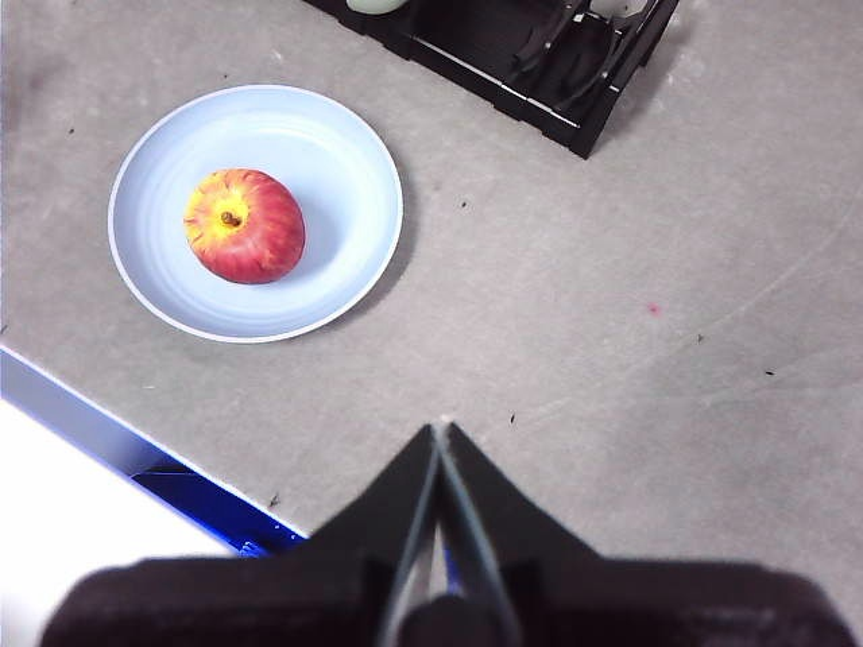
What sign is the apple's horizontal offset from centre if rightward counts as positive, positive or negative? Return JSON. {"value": "negative"}
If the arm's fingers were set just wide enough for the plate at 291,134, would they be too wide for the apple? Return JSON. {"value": "yes"}
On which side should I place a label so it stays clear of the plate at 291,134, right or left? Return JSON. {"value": "right"}
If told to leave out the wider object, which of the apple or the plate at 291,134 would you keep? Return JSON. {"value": "the apple"}
